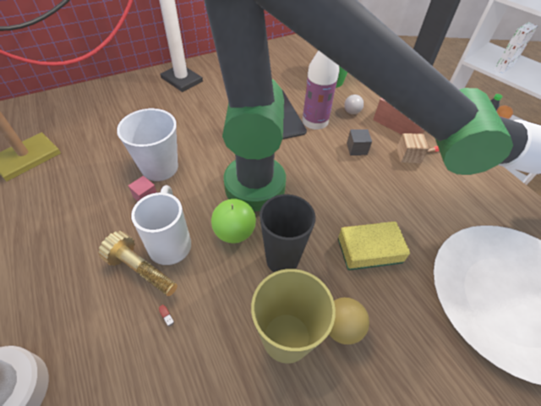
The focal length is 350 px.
### If you measured from the camera, would the cup near 150,131 or the bolt near 121,251 be closer?
the bolt

### Looking from the camera, how much further away is the sponge near 373,245 than the surface at 259,13? Use centimetres.
approx. 14.5cm

### From the camera, how far is the surface at 434,244? Use centimetres.
approx. 55.6cm

### In this photo, does the surface at 143,255 lie less than 100cm from the point the shot was taken from?
yes

### distance from camera to the surface at 511,375? Use centimetres.
approx. 44.1cm

### What's the distance to the surface at 469,123 from the camera position? Use centimetres.
approx. 43.9cm

### From the camera's point of view, is the surface at 25,361 more than 60cm away?
no

### In three-dimensional space, how far apart are the sponge near 373,245 and the cup near 150,131? Use centimetres.
approx. 42.0cm

